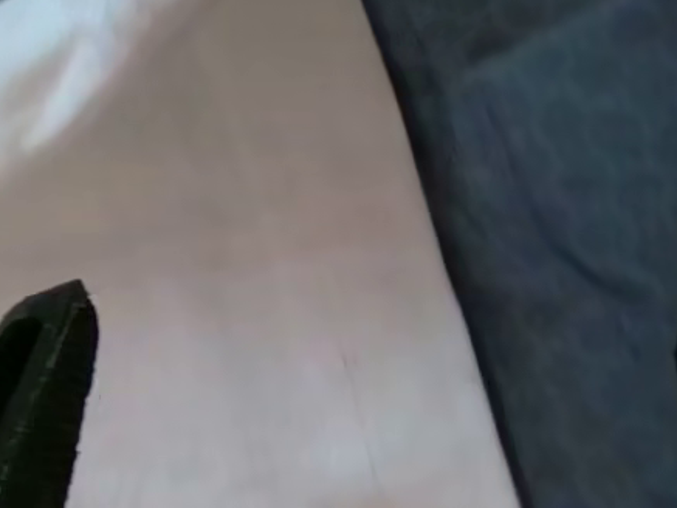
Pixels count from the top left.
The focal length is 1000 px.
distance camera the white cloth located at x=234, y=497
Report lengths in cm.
16.5 cm.

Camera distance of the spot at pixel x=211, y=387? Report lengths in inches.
6.4 in.

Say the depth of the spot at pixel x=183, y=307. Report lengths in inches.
6.4 in.

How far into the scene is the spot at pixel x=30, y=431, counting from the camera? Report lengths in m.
0.093 m.

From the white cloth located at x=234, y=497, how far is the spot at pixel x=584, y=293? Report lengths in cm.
6.6 cm.

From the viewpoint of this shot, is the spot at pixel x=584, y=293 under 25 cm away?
Yes.

